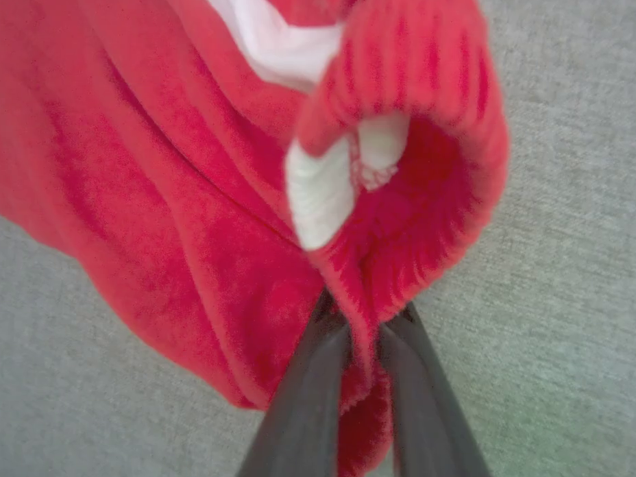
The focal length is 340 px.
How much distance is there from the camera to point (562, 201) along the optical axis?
8.3cm

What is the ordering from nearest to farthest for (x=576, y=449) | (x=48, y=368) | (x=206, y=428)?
(x=576, y=449) < (x=206, y=428) < (x=48, y=368)

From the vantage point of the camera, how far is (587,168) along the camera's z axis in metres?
0.081

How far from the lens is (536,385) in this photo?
0.083 m

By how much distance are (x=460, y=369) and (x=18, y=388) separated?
0.546 ft

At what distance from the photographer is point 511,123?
0.087 m

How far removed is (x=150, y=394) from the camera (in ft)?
0.400

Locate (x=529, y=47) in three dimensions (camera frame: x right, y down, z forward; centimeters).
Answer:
(5.9, -5.3, 8.7)

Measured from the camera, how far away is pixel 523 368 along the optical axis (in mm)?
84

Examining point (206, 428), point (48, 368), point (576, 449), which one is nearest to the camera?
point (576, 449)

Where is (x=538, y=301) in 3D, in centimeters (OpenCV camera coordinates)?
(5.8, 1.7, 8.3)

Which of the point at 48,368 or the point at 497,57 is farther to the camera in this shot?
the point at 48,368

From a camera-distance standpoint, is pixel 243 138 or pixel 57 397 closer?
pixel 243 138

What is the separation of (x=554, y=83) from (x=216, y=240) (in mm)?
104

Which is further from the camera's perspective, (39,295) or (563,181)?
(39,295)

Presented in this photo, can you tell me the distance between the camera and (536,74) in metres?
0.086

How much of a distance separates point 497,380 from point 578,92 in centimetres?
8.1

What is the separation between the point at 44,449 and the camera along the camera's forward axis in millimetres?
135

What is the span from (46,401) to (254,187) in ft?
0.391

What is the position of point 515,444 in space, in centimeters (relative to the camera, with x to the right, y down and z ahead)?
(5.2, 5.5, 8.4)

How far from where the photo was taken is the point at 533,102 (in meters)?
0.086
